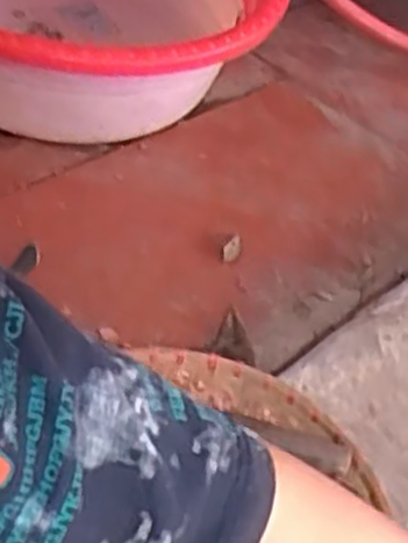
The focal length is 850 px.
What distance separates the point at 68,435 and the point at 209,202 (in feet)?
2.33

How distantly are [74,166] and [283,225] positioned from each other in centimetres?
23.4

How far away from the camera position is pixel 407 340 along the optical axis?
0.75 m

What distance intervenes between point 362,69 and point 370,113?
0.264 ft

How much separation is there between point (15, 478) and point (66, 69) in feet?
1.96

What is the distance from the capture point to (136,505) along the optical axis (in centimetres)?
24.7

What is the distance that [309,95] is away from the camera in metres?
1.13

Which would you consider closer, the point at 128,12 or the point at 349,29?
the point at 128,12

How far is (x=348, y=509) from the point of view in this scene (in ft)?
0.97

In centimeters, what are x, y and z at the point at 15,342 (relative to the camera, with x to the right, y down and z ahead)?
(-5.2, 2.0, 22.9)

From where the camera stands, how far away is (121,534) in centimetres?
24.7

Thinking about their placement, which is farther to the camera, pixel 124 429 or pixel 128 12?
pixel 128 12

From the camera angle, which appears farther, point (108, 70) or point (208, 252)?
point (208, 252)

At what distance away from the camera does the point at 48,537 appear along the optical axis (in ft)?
0.75

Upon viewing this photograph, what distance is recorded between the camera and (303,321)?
2.657 ft

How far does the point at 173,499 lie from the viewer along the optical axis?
0.811 ft

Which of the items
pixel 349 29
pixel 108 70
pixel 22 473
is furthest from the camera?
pixel 349 29

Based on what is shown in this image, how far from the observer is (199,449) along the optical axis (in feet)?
0.87

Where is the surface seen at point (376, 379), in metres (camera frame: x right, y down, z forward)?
(0.141, 0.090, 0.717)

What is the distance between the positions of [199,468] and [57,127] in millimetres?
682

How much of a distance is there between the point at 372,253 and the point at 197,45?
0.913ft

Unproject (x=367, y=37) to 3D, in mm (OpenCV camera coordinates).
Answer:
(225, -325, 1194)

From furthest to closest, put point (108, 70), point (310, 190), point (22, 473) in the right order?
point (310, 190) > point (108, 70) > point (22, 473)
